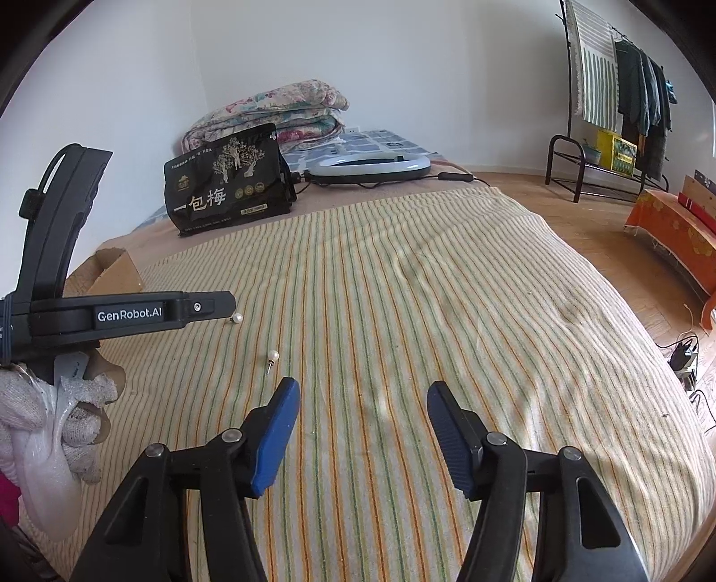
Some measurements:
[INFO] distance camera to the spot at pixel (332, 419): 0.156 meters.
[INFO] the spot at pixel (286, 304) depth estimate: 0.238 meters.
[INFO] the spot at pixel (332, 419) → the spot at pixel (276, 87) length: 1.718 meters.
[INFO] farthest of the spot at pixel (276, 87) and the spot at pixel (138, 238): The spot at pixel (276, 87).
